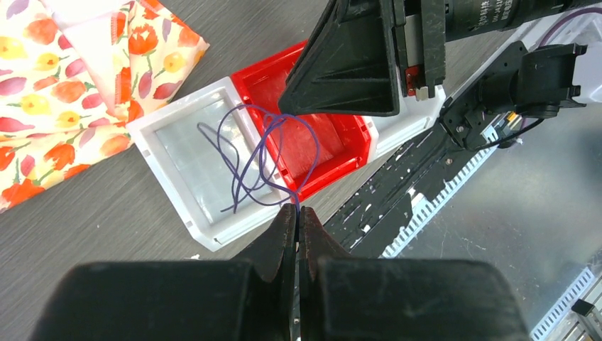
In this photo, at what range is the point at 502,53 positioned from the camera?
1.657ft

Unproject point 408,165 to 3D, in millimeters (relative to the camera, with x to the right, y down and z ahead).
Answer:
(172, -12, 489)

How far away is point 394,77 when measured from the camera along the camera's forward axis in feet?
0.549

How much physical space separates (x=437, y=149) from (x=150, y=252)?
1.500ft

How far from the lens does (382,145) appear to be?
0.428 metres

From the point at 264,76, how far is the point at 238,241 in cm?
22.7

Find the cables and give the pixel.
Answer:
[262,153]

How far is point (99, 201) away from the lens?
38.5 cm

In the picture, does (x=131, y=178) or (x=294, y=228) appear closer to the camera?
(x=294, y=228)

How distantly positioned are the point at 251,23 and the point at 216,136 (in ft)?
0.520

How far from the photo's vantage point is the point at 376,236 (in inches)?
19.06

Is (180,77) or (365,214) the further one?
(365,214)

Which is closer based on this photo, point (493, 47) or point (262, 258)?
point (262, 258)

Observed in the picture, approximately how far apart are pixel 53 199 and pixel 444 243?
1.885 feet

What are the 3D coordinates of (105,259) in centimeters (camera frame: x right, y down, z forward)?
(-25.4, 11.3, 39.4)

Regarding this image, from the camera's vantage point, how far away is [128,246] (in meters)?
0.399

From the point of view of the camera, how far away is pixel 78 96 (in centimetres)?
33.9

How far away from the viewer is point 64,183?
374 millimetres
